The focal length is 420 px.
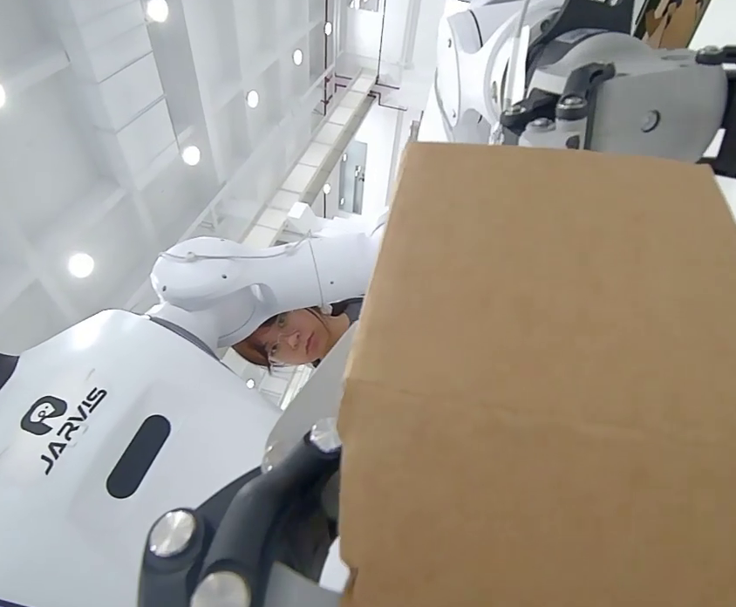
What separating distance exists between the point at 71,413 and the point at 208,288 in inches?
7.88

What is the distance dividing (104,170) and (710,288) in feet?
16.754

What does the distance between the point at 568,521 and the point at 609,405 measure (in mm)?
20

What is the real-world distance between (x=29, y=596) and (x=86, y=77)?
460.9 cm

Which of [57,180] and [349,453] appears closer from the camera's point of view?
[349,453]

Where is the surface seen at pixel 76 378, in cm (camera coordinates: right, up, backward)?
(-24.3, -6.2, -35.2)

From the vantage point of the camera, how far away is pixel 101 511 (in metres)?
0.313

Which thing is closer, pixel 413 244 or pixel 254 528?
pixel 254 528

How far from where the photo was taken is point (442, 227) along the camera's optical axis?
0.307ft

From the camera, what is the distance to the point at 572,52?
17.9cm

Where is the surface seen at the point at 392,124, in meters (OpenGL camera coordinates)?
(0.339, 2.503, -5.723)

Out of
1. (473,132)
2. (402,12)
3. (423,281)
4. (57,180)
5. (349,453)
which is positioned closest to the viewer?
(349,453)

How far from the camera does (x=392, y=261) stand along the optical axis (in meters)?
0.087

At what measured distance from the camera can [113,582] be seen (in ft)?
1.010

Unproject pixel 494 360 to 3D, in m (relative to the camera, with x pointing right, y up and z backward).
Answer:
(0.022, -0.009, -0.069)

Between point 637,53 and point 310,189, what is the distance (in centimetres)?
587.7

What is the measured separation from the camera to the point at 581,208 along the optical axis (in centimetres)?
9.4

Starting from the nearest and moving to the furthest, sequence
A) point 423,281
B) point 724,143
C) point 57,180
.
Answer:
point 423,281
point 724,143
point 57,180

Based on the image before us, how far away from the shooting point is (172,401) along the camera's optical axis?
37.4 cm

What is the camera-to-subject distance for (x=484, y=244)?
8.9 centimetres

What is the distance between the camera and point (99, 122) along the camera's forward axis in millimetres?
3917

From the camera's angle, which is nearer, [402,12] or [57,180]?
[57,180]
